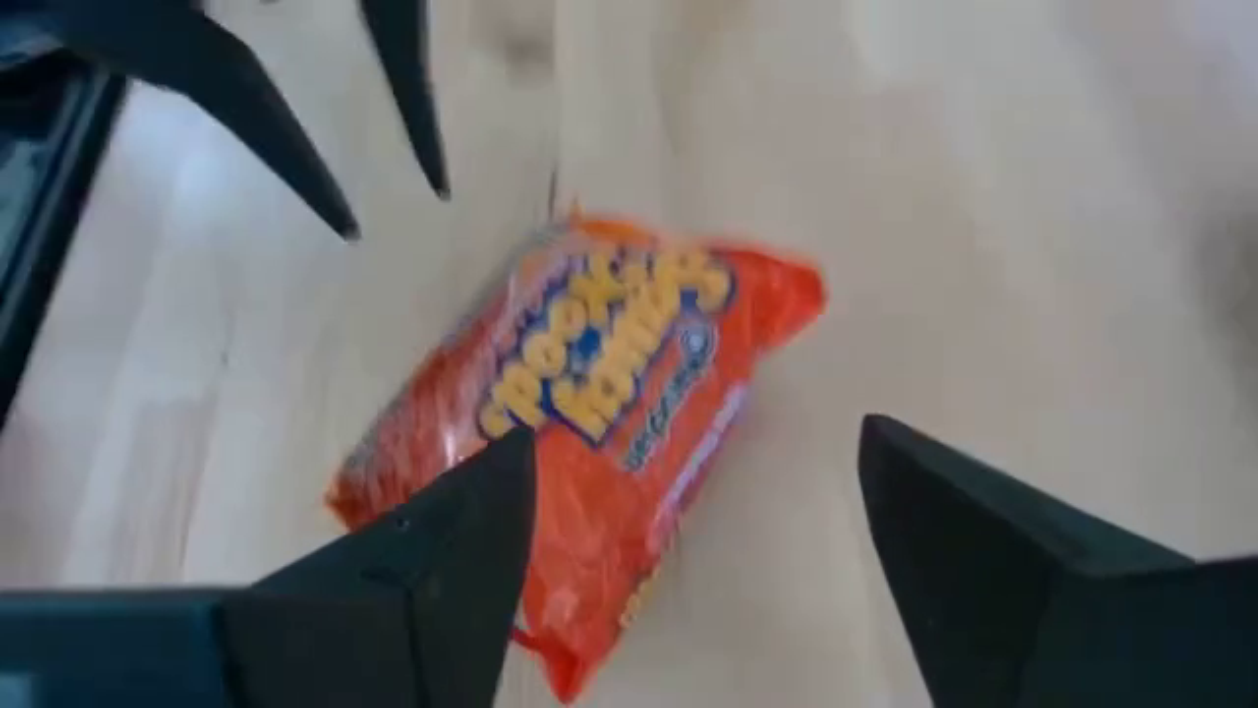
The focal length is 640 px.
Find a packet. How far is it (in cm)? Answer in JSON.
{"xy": [590, 412], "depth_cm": 17.9}
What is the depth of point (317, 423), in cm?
22.9
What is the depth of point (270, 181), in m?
0.278
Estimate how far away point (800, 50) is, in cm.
28.9
